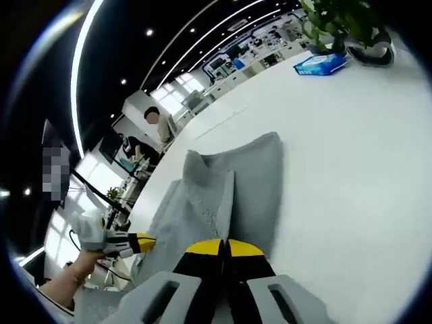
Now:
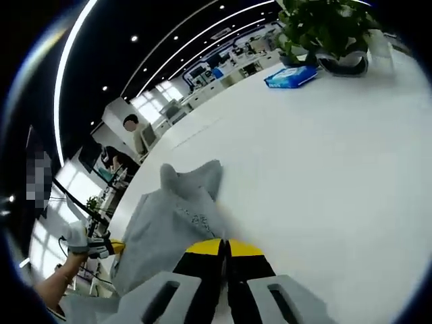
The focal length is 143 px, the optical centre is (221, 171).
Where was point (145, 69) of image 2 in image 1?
[163, 62]
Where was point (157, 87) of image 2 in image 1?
[177, 79]
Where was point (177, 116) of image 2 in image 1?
[200, 107]
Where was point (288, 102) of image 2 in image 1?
[322, 89]
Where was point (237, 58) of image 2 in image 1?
[257, 49]
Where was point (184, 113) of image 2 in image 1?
[207, 104]
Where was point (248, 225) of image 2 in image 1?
[296, 218]
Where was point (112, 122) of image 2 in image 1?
[133, 114]
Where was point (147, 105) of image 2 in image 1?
[168, 97]
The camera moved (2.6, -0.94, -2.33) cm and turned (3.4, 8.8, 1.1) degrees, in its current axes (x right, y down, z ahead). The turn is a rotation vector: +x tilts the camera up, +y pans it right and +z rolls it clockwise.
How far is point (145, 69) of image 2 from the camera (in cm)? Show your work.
Match in image 1: (163, 62)
Lens distortion: too large to triangulate
Depth ≈ 324.0 cm
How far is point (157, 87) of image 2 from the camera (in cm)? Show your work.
Match in image 1: (177, 79)
Lens distortion: too large to triangulate
Depth ≈ 478.2 cm
